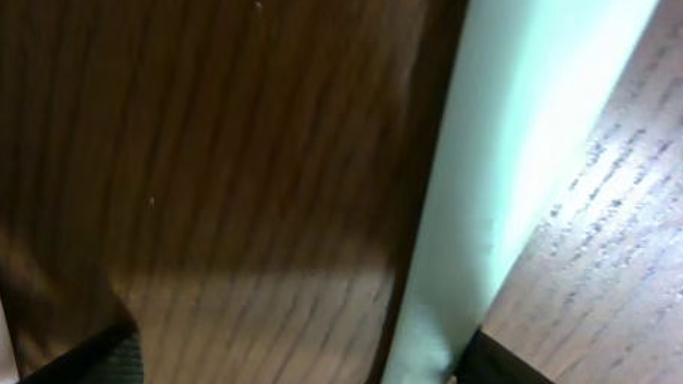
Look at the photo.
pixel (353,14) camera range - 0.06 m
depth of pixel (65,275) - 0.08 m
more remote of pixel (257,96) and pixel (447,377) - pixel (447,377)
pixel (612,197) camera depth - 0.08 m
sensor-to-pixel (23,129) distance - 0.07 m
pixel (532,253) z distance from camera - 0.09 m
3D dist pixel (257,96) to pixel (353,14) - 0.02 m
